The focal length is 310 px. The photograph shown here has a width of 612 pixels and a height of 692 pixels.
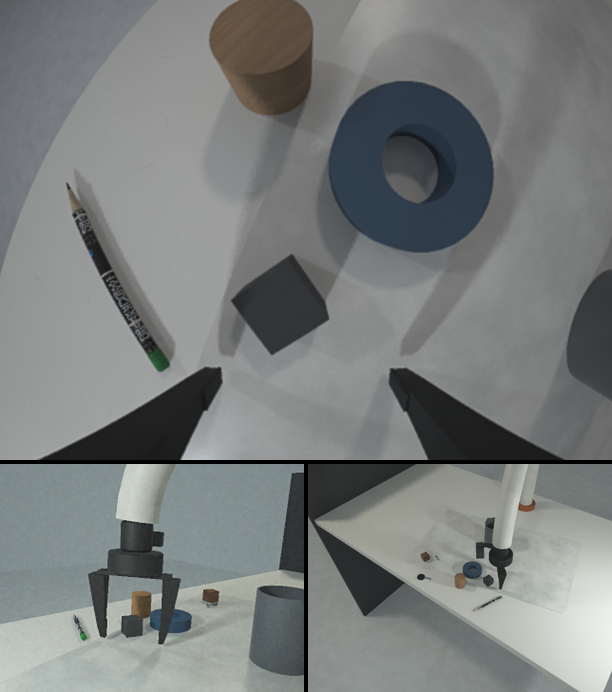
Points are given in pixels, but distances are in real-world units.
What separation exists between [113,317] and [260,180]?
10.6 cm

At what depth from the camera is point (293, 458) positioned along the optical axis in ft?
0.446

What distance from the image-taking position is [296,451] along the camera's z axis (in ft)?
0.445

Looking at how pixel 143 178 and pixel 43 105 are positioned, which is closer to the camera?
pixel 143 178

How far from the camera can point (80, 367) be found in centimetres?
13.7

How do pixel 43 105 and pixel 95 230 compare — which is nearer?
pixel 95 230

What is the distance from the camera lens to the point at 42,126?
924 mm

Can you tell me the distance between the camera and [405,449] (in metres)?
0.136

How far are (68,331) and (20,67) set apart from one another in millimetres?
1745

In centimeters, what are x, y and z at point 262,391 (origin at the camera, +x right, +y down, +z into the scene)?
(-2.1, 7.9, 13.5)

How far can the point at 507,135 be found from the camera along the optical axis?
13.1 centimetres

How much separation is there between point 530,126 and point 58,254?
0.273 metres

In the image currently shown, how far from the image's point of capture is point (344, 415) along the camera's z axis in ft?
0.443

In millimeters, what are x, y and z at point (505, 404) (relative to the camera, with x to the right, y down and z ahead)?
(119, 101, 135)

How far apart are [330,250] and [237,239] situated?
4.1 cm

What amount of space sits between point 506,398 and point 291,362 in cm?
13.0

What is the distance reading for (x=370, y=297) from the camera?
133 mm

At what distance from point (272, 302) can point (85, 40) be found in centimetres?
150.8

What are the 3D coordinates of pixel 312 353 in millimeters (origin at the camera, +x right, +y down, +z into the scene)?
(3, 56, 134)

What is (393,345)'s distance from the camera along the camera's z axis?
0.134m
